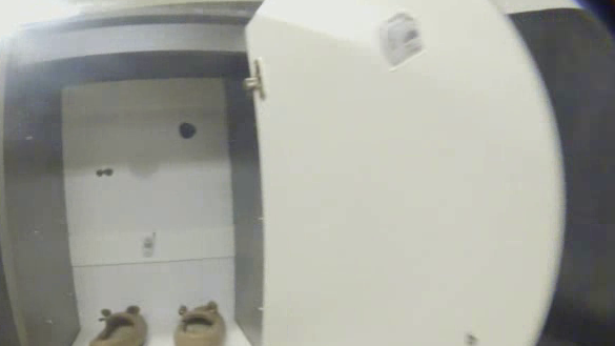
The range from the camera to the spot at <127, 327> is 0.451 meters.
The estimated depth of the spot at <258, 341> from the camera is 0.514 meters.
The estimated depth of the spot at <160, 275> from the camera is 0.626 meters.
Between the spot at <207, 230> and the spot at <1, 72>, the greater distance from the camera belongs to the spot at <207, 230>.
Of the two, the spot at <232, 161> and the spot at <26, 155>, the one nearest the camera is the spot at <26, 155>.
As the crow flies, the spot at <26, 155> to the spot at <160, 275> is 0.398 meters.
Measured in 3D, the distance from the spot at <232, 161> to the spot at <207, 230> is 0.173 meters.
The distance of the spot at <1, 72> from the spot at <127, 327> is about 0.500 meters.
